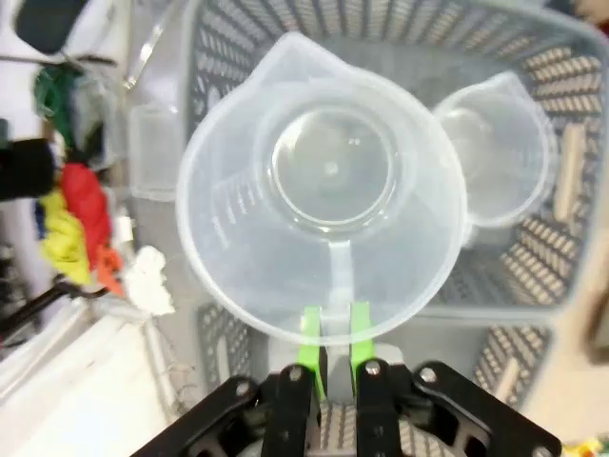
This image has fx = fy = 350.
Question: How far is point (229, 359) from me, looking through this camera?
Options: 16 cm | 34 cm | 7 cm
Answer: 34 cm

Question: Camera distance of point (419, 387)?
Options: 6 cm | 22 cm | 14 cm | 9 cm
Answer: 9 cm

Question: Can you tell if point (348, 178) is more than 30 cm away from the camera?
Options: No | Yes
Answer: No

